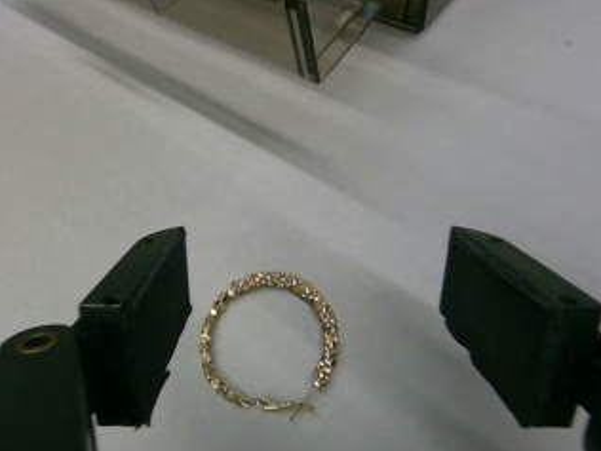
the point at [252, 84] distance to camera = 0.184 m.
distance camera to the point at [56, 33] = 0.223 m.
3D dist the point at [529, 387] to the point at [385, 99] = 0.127 m.
